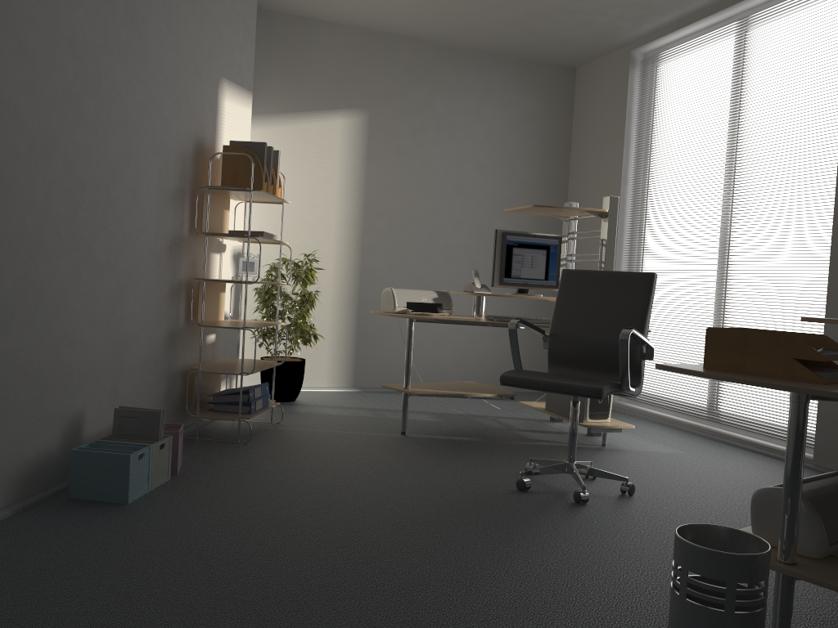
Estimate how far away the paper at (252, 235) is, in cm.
430.9
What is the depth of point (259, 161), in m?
4.135
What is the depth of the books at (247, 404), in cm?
424.0
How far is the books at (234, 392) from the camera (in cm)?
423.9
